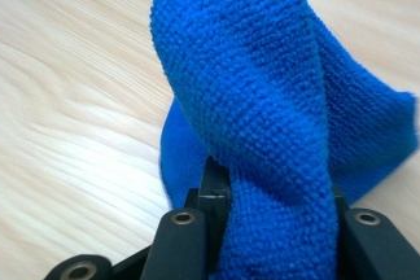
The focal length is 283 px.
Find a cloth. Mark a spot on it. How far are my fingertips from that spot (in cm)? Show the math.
Where the fingertips would meet: at (257, 171), depth ≈ 11.2 cm
Cloth: at (272, 148), depth ≈ 7.2 cm
Forward = object depth - fingertip depth = 7.2 - 11.2 = -4.0 cm
Right of the fingertips ≈ 0.1 cm
Down from the fingertips ≈ -0.8 cm
Distance = √(forward² + right² + down²) = √((-4.0)² + 0.1² + (-0.8)²) = 4.1 cm
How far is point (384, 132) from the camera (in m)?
0.102
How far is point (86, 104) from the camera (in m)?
0.180
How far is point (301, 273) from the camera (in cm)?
6.9
